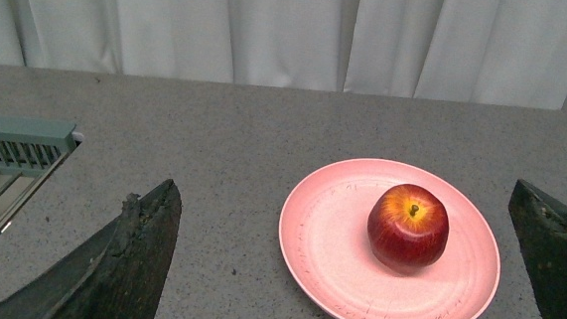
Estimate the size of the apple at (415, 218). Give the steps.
Real span ≈ 8.3 cm
Edges: (384, 264), (432, 193)
Apparent span = sqrt((432 - 384)^2 + (264 - 193)^2) = 86 px
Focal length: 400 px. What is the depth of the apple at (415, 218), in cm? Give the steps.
Depth = focal length * real span / apparent span = 400 * 8.3 / 86 = 38.6 cm
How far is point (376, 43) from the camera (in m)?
0.66
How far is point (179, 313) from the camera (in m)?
0.36
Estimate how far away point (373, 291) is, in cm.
38.4
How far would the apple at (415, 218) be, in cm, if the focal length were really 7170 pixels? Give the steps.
Depth = focal length * real span / apparent span = 7170 * 8.3 / 86 = 692.0 cm
